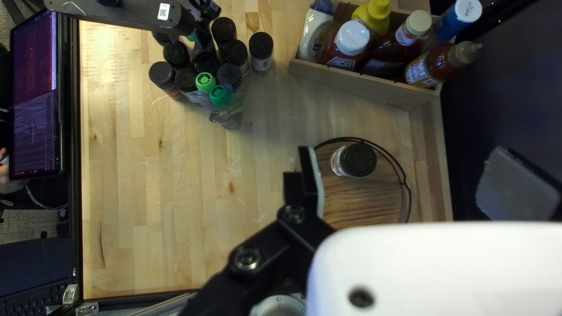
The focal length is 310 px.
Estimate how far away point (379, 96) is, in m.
0.63
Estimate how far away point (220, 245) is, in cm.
62.7
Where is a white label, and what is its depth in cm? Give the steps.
Position in the image: (344, 64)
Opposite edges: (329, 61), (354, 65)
Span in pixels = √((354 - 329)² + (65 - 61)²) = 25 px
Actual span ≈ 4.8 cm
Depth = focal length × actual span / span in pixels = 310 × 4.8 / 25 = 59.5 cm
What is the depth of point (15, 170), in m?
0.69
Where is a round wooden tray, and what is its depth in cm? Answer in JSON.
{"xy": [363, 197], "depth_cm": 62.0}
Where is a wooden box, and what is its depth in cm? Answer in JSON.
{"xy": [397, 94], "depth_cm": 59.2}
